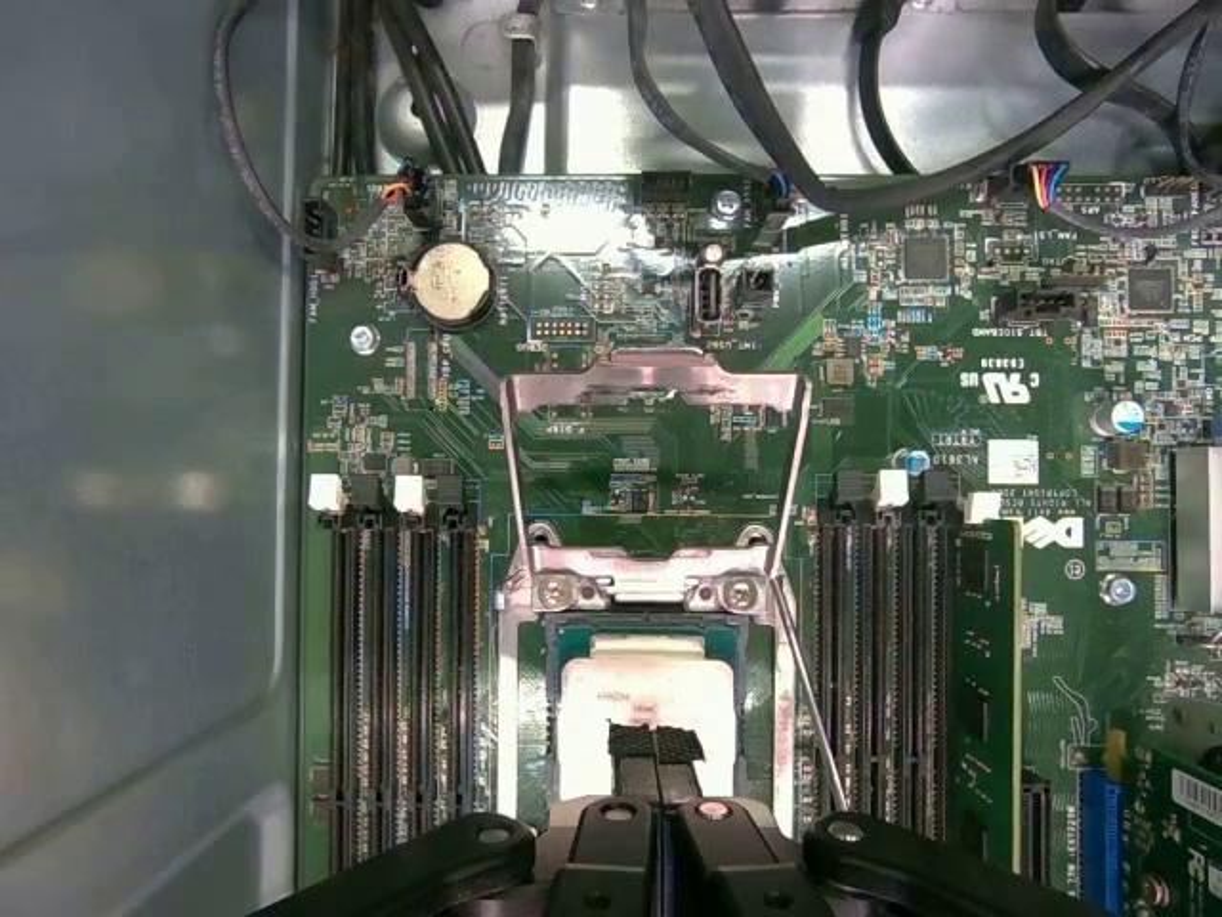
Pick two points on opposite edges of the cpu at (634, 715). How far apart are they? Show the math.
Physical span: about 4.5 cm
Opposite edges: (553, 719), (735, 712)
Span in the image = sqrt((735 - 553)^2 + (719 - 712)^2) = 182 px
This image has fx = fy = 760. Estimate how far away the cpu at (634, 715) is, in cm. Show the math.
Depth = focal length * physical span / span in the image = 760 * 4.5 / 182 = 18.8 cm
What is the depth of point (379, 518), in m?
0.190
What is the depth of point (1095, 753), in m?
0.193
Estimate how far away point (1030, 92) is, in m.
0.211
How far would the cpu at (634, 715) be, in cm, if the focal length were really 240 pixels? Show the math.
Depth = focal length * physical span / span in the image = 240 * 4.5 / 182 = 5.9 cm
